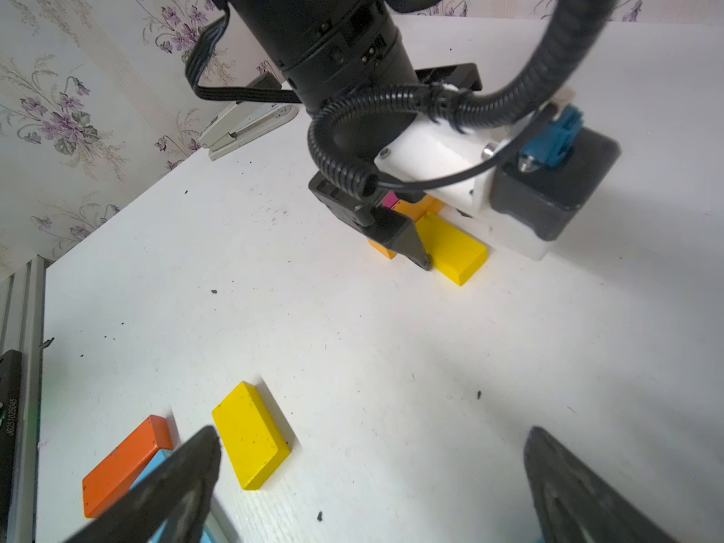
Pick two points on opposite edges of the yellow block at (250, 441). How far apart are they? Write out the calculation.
Physical size ~ 6.0 cm
Opposite edges: (225, 397), (270, 475)
Size in pixels = sqrt((270 - 225)**2 + (475 - 397)**2) = 90 px
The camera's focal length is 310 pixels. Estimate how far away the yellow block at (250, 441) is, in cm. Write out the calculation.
Distance from the camera = focal length * physical size / size in pixels = 310 * 6.0 / 90 = 20.7 cm
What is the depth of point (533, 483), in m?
0.090
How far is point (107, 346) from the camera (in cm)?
32.1
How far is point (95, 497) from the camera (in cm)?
21.7
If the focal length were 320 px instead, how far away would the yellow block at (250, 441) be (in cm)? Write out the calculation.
Distance from the camera = focal length * physical size / size in pixels = 320 * 6.0 / 90 = 21.3 cm
